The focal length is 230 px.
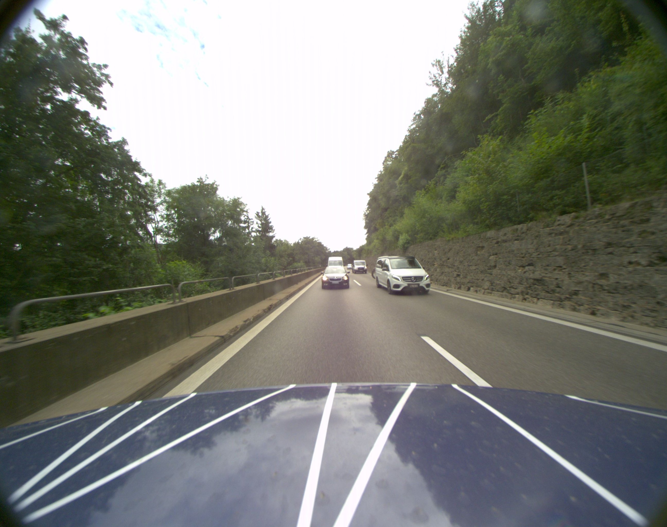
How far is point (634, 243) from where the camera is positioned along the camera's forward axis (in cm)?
526

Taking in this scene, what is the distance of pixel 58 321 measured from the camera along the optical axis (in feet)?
21.3

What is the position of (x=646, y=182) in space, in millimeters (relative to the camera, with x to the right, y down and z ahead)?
(8102, -2164, 6088)

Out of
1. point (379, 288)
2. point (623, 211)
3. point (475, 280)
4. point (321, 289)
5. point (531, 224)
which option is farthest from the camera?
point (321, 289)

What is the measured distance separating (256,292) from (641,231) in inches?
417

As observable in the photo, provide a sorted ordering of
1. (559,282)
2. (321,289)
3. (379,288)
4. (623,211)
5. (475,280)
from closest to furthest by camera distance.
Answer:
(623,211) < (559,282) < (475,280) < (379,288) < (321,289)

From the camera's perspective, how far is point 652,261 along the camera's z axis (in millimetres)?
4897

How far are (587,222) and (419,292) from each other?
7123 millimetres

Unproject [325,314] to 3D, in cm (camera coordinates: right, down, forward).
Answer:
(-30, 161, 773)

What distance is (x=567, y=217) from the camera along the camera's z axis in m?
7.28

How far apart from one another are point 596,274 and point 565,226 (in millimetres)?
1884

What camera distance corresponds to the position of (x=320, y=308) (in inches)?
351

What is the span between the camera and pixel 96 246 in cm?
843

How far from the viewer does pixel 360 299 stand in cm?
1068

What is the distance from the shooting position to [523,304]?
7.92 metres

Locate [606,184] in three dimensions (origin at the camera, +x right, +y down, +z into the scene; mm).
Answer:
(7772, -2336, 6694)

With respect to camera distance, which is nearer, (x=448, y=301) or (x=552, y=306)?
(x=552, y=306)

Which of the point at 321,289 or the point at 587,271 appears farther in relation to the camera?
the point at 321,289

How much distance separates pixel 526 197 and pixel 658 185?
3021 millimetres

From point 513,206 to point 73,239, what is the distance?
16842 mm

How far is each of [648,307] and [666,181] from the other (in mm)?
3594

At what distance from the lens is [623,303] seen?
5219 millimetres

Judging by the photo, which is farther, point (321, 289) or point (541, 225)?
point (321, 289)
